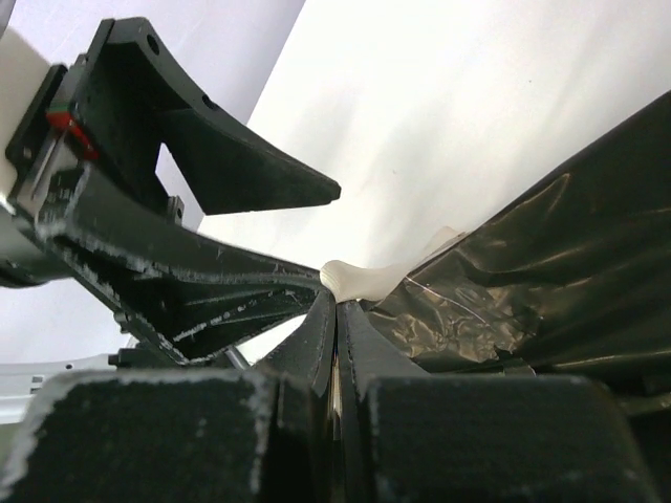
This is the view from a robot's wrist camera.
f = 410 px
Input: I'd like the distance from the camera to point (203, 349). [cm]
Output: The depth is 18.4 centimeters.
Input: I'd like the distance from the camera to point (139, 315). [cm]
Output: The depth is 14.8 centimeters.
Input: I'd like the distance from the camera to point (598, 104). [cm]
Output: The depth is 32.0 centimeters.
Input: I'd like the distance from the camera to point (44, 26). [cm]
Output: The depth is 50.9 centimeters.
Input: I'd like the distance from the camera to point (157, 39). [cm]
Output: The depth is 17.4 centimeters.
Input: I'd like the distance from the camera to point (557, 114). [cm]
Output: The depth is 34.0 centimeters.
